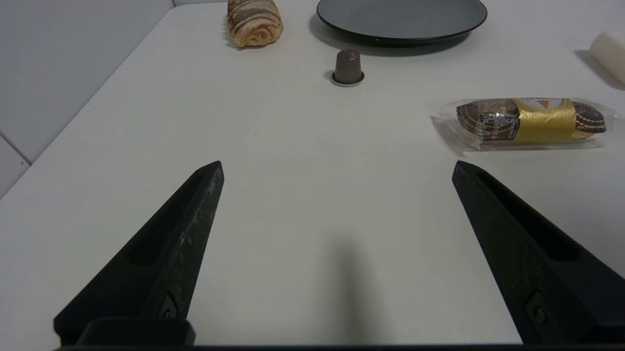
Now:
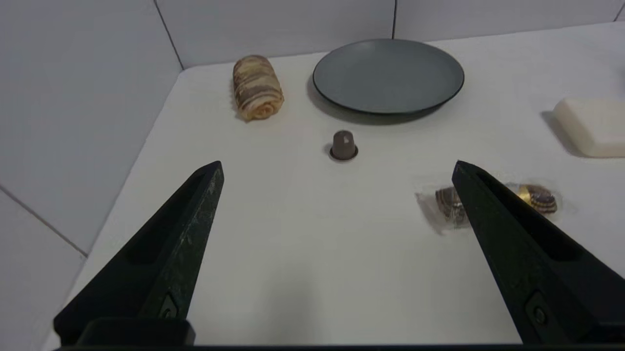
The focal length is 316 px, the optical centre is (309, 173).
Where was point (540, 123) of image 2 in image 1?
[574, 60]
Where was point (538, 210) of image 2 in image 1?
[584, 128]
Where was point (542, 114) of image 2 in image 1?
[576, 52]
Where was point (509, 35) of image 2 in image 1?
out of view
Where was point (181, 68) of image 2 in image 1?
[173, 5]
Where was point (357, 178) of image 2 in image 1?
[362, 101]
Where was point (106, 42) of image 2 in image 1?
out of view
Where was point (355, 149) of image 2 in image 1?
[361, 73]
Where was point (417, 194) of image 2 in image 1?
[433, 117]
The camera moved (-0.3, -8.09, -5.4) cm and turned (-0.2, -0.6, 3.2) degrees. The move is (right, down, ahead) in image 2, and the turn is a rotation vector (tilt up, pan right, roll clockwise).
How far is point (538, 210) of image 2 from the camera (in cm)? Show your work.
Match in image 1: (584, 128)
Lens distortion: small
Corrected for the turn = (584, 128) rotated by (0.2, 0.6, -3.2) degrees = (587, 111)
Parallax in y = 111 - 210 = -99 px
Pixels from centre = 111 - 173 = -62 px
Depth = (focal length * move down - pixels from centre * move ahead) / parallax = (316 * (-8.09) - (-62) * (-5.4)) / (-99) = (-2556.44 - 334.8) / (-99) = -2891.24 / (-99) = 29.2 cm
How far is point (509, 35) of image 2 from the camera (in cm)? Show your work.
Match in image 1: out of view, so can't triangulate
Depth by eye: about 55.3 cm
